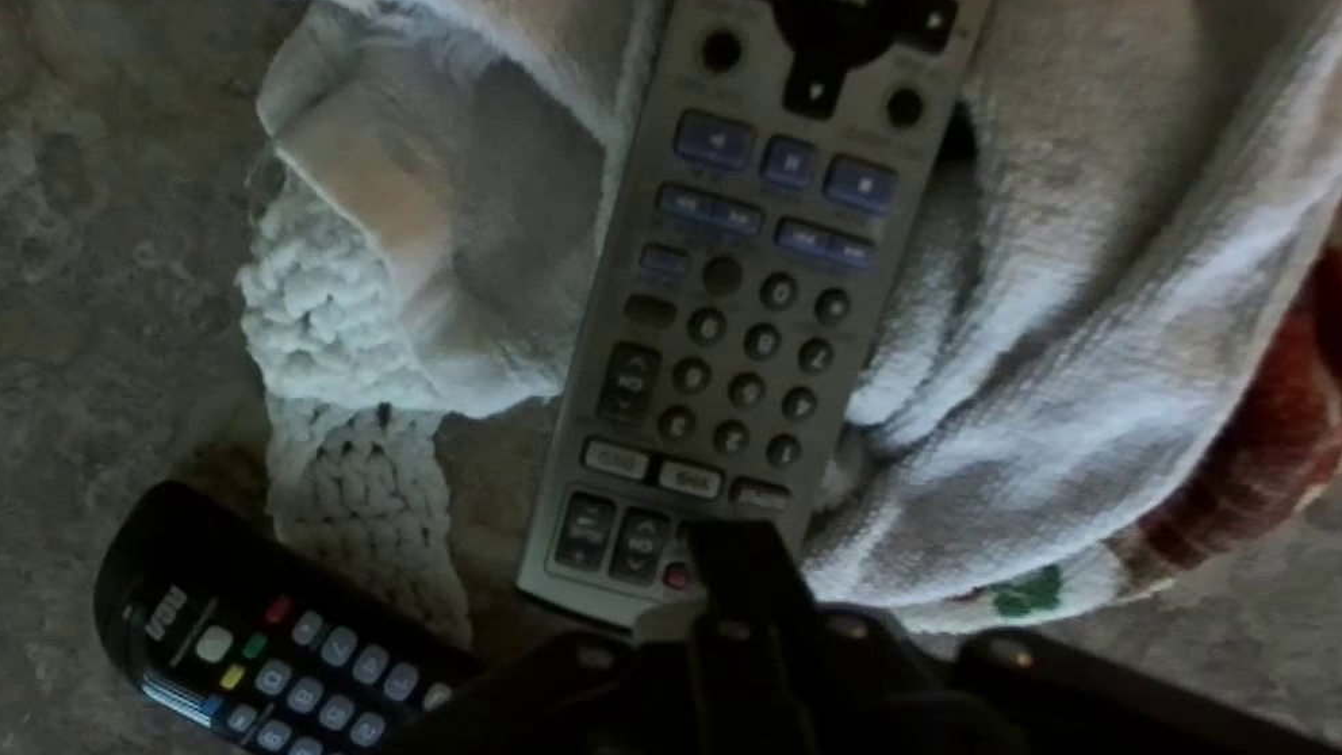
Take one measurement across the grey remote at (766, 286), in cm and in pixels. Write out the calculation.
Physical span ≈ 4.9 cm
Edge pixels: (603, 246), (879, 314)
Span in the image = √((879 − 603)² + (314 − 246)²) = 284 px
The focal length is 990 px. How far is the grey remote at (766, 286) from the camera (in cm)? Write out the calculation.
Depth = focal length × physical span ÷ span in the image = 990 × 4.9 ÷ 284 = 17.1 cm
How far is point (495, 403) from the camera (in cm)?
20.1
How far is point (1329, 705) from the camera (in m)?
0.27
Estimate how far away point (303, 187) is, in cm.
18.0
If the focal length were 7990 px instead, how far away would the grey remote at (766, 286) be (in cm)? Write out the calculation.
Depth = focal length × physical span ÷ span in the image = 7990 × 4.9 ÷ 284 = 137.9 cm
